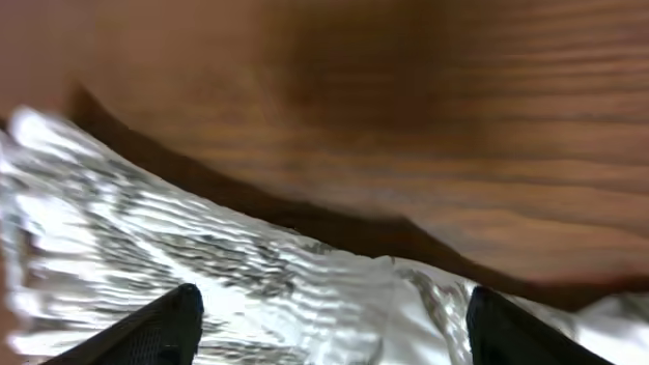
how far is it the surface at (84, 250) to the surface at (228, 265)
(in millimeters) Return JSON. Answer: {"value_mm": 90}
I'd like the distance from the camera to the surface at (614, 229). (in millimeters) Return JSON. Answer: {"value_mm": 154}
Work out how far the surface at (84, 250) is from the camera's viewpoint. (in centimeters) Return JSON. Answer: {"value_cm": 18.2}
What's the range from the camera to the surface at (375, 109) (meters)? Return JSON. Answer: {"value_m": 0.163}
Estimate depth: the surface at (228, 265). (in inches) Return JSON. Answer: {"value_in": 6.1}
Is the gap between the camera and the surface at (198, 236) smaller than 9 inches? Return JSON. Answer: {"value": true}
